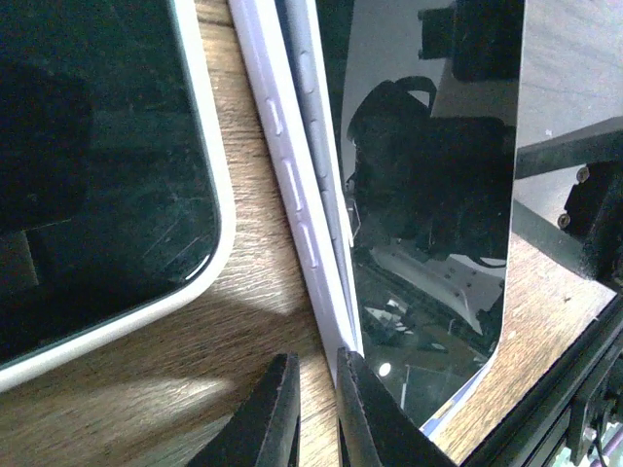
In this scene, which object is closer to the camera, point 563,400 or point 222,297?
point 222,297

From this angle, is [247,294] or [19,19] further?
[247,294]

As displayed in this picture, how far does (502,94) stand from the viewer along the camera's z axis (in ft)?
0.432

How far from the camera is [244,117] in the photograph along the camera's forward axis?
0.078 metres

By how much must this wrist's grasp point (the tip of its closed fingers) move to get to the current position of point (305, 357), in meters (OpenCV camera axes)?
(-0.003, -0.003, 0.007)

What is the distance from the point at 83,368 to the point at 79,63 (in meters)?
0.049

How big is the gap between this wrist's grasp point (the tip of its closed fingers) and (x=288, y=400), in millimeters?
20

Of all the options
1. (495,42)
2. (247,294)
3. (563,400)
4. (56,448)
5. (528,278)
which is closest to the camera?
(56,448)

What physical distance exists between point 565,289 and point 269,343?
23.8 centimetres

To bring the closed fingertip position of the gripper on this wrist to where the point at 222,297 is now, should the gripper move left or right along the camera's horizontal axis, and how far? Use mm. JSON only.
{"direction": "left", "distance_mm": 21}

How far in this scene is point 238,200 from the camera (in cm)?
8.0

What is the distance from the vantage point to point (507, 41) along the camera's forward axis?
0.128 metres

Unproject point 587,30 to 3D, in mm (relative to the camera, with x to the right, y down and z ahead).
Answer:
(142, -107, 196)

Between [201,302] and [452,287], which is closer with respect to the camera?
[201,302]

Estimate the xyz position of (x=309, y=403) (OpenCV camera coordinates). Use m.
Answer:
(-0.002, 0.046, 0.106)

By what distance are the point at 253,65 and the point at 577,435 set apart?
0.384 m

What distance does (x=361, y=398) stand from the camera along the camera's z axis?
2.64 inches

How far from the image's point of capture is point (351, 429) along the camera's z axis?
0.068m

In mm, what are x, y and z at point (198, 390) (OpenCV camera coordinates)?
(-25, 33, 82)

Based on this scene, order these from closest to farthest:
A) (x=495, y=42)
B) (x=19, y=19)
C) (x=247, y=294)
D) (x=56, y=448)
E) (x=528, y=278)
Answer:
(x=19, y=19) < (x=56, y=448) < (x=247, y=294) < (x=495, y=42) < (x=528, y=278)

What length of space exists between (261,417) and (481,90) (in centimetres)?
11.5

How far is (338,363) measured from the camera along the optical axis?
0.088 meters

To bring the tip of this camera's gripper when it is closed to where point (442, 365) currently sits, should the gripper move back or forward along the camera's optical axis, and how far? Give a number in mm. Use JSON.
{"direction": "forward", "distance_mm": 46}

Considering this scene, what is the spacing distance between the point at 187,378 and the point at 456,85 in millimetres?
107

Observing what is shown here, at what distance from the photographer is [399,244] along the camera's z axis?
10.8 cm

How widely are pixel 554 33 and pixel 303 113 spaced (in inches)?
6.19

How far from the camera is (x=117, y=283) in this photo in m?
0.056
